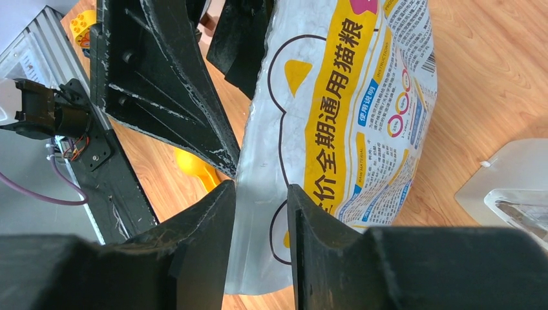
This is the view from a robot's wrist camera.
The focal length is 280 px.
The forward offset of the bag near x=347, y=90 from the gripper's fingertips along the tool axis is 6.9 cm.
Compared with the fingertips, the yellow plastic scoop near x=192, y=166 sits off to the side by 11.9 cm to the left.
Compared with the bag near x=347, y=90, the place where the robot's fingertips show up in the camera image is lower.
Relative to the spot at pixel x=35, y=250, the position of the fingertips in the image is higher.
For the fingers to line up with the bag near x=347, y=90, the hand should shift 5.6 cm to the right.
